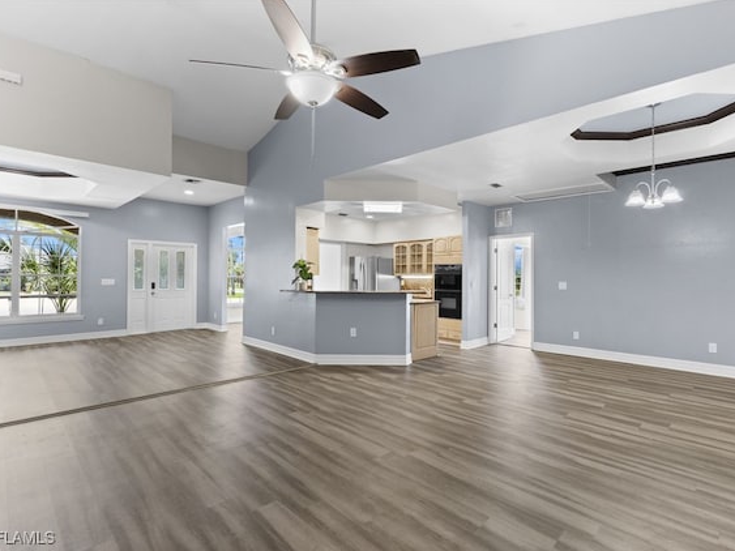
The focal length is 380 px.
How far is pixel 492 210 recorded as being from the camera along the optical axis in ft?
24.1

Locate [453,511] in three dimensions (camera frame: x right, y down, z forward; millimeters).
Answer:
(471, 1278, 2065)

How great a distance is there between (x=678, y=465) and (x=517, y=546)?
160 centimetres

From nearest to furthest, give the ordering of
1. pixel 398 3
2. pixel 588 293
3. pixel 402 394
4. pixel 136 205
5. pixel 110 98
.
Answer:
pixel 398 3, pixel 402 394, pixel 110 98, pixel 588 293, pixel 136 205

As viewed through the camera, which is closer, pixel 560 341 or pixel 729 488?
pixel 729 488

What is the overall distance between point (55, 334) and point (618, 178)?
1036cm

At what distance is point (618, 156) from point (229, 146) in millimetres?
6264

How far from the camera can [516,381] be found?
4613 mm

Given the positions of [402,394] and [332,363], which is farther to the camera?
[332,363]

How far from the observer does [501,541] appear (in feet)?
5.97

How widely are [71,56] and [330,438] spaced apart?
206 inches

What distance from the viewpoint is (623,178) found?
5730 millimetres

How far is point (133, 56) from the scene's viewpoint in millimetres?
4715

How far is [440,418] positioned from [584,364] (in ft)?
10.8

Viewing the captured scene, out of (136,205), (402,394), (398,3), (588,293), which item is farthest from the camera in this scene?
(136,205)

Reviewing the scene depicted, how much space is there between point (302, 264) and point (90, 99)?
326 centimetres

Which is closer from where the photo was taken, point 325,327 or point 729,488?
point 729,488

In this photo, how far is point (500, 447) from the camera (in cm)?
283

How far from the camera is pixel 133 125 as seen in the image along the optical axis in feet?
16.8

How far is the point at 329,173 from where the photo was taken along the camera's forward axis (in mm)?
5648

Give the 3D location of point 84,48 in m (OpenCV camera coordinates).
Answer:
(-3.24, -2.60, 4.55)

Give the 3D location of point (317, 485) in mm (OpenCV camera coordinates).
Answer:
(-297, 1275, 2350)

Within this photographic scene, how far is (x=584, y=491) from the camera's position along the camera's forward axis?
2.23 meters
